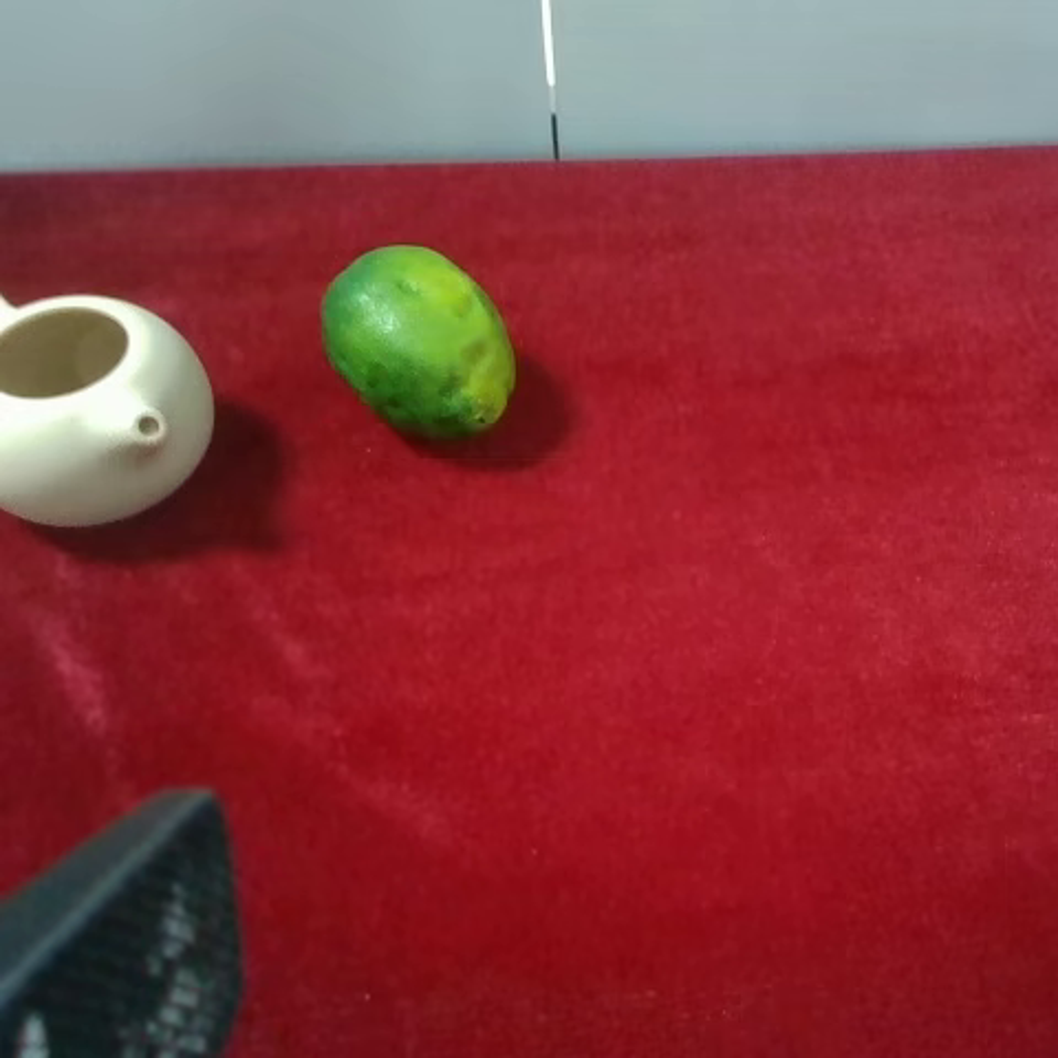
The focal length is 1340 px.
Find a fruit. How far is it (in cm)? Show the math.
Position in the image: (415, 340)
Edge pixels: (351, 263), (492, 424)
Size in the image = √((492 - 351)² + (424 - 263)²) = 214 px
Physical size ≈ 8.0 cm
Distance = focal length · physical size / size in the image = 1340 · 8.0 / 214 = 50.1 cm
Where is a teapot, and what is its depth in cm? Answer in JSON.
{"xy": [89, 411], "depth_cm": 45.1}
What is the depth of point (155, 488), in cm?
47.6
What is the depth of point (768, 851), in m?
0.419
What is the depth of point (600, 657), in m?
0.465
